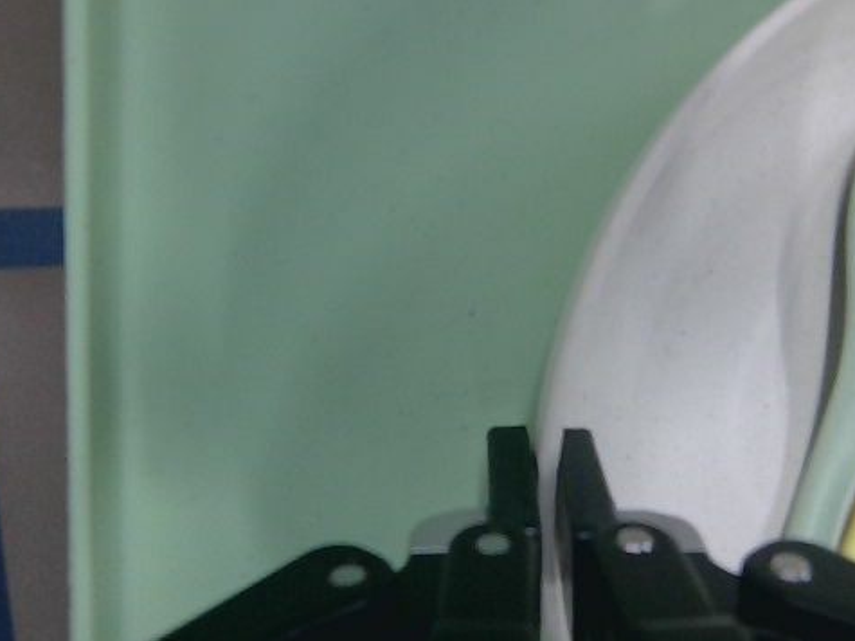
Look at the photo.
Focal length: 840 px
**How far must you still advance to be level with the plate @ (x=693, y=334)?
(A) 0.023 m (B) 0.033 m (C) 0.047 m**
(B)

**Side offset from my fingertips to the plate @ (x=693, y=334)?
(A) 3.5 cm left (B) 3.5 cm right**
(B)

